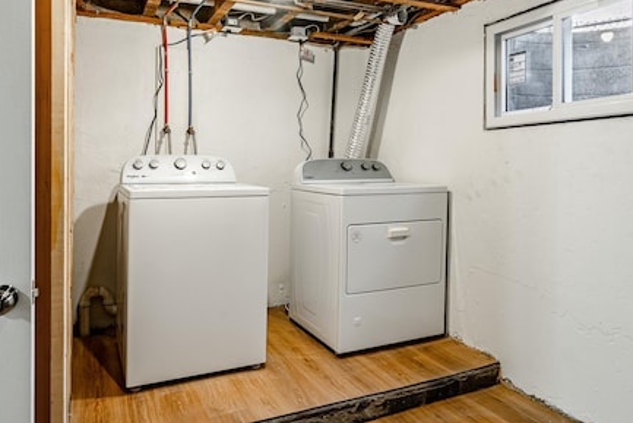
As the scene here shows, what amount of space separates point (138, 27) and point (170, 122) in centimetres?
65

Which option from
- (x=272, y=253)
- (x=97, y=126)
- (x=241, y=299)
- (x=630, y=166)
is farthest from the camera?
(x=272, y=253)

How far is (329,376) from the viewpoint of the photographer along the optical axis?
2316mm

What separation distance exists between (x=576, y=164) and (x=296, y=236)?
161cm

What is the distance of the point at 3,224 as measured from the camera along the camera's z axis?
106 centimetres

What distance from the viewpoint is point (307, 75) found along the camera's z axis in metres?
3.35

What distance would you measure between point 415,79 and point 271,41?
1081mm

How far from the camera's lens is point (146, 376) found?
2.08 metres

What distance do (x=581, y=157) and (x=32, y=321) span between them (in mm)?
2212

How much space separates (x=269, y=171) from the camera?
328cm

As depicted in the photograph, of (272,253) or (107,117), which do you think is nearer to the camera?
(107,117)

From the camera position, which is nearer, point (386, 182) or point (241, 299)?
point (241, 299)

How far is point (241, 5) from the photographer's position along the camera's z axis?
8.53ft

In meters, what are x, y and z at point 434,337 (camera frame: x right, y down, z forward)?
(0.71, 0.76, 2.85)

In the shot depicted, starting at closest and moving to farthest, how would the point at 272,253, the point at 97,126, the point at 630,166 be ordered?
the point at 630,166
the point at 97,126
the point at 272,253

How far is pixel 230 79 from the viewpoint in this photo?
305cm

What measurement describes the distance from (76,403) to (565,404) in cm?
223

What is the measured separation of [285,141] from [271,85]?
43 cm

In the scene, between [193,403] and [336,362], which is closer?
[193,403]

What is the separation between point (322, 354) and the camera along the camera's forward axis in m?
2.57

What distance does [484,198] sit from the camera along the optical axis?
257 centimetres

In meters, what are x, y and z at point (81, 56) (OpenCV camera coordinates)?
(-1.48, -0.97, 2.60)

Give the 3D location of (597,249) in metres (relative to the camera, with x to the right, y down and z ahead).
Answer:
(1.21, 0.16, 2.05)
